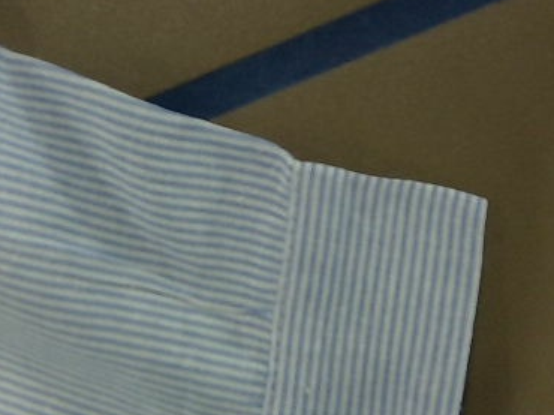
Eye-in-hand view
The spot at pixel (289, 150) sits 157 millimetres from the camera.
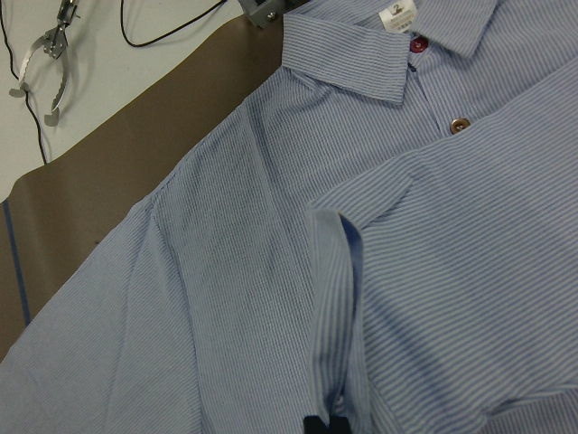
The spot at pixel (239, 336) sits 334 millimetres from the camera.
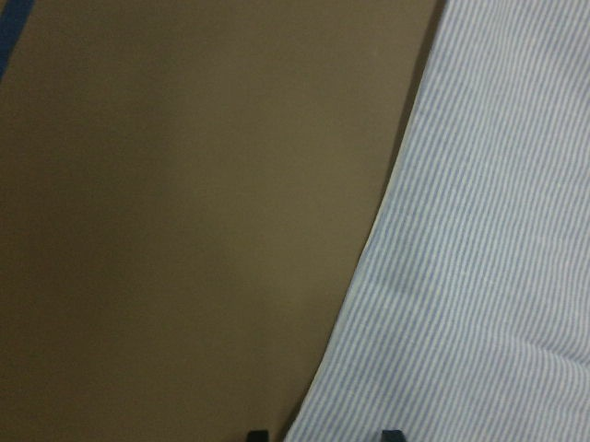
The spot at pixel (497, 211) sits 164 millimetres from the camera.
